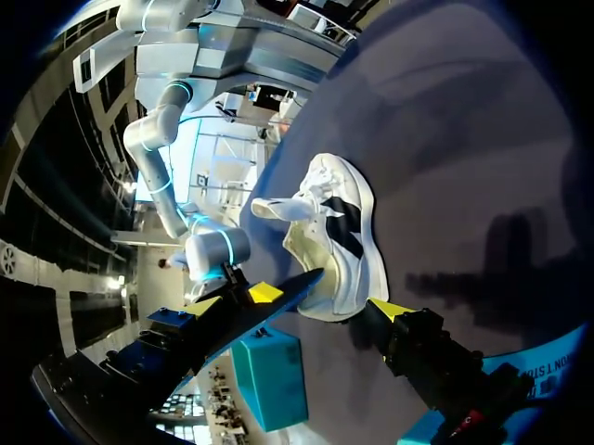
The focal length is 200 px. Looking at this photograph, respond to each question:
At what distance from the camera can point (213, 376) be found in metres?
5.786

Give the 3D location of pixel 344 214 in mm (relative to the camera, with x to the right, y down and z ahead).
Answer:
(70, -18, 272)

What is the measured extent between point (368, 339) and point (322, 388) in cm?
22.2

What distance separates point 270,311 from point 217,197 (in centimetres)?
402.0

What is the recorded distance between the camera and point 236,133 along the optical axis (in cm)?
330.1

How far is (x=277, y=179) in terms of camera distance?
0.658 meters

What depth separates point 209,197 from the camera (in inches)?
147.62

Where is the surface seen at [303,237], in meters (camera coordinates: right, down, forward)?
(0.011, 0.015, 0.285)

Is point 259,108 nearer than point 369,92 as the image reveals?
No

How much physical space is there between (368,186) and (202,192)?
4.069 meters

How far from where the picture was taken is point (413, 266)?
218 mm

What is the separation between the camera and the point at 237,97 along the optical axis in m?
2.443

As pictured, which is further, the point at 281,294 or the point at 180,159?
the point at 180,159

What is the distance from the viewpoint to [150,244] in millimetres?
5763

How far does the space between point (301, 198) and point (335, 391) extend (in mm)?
407

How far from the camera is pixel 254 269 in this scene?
33.30 inches

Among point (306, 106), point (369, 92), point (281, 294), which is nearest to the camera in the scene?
point (281, 294)

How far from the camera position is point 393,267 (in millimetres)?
248

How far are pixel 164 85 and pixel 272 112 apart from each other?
2.441 meters

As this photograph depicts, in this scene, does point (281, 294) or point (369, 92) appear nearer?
point (281, 294)

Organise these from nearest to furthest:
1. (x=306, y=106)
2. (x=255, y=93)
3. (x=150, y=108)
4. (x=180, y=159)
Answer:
(x=306, y=106) → (x=150, y=108) → (x=180, y=159) → (x=255, y=93)

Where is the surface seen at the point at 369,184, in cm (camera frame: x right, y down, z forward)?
(12.1, -6.8, 29.7)

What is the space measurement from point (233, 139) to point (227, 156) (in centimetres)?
32.7
